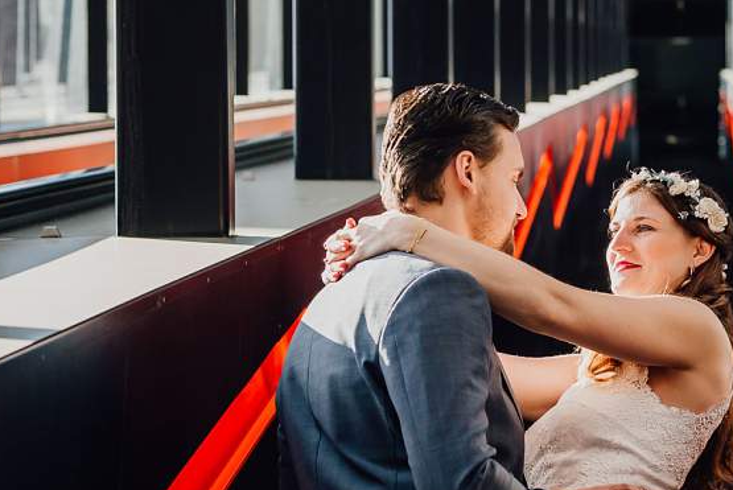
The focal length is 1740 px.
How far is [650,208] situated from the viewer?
347cm

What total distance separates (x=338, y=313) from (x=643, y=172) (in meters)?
1.21

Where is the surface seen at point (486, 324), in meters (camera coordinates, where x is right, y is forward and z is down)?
(0.17, 2.48, 0.11)

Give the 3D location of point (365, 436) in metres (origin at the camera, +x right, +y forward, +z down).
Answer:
(0.00, 2.55, 0.28)

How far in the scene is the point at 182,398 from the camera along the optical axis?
11.8 feet

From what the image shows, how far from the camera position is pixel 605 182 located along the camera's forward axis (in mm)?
21306

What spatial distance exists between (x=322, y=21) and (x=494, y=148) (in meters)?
5.36

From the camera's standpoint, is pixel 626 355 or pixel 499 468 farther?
pixel 626 355

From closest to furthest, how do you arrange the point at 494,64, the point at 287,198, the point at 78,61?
the point at 287,198 < the point at 494,64 < the point at 78,61

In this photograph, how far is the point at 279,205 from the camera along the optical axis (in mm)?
6283

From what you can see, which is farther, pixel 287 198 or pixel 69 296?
pixel 287 198

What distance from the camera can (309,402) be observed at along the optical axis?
2.60 m

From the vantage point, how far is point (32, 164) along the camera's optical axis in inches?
385

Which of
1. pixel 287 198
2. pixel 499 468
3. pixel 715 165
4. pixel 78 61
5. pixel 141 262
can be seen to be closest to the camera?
pixel 499 468

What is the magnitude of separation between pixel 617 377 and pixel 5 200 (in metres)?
3.09

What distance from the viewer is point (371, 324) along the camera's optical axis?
250cm

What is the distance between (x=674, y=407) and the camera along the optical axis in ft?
10.3

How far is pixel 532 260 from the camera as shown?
12040mm

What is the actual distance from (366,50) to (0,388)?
5629 mm

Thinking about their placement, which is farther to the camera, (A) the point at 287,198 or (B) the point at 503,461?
(A) the point at 287,198

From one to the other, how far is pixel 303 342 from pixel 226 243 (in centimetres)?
201

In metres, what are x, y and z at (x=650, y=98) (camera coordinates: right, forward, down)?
(8.71, 52.87, -4.51)

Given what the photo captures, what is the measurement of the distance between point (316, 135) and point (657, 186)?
4476 mm
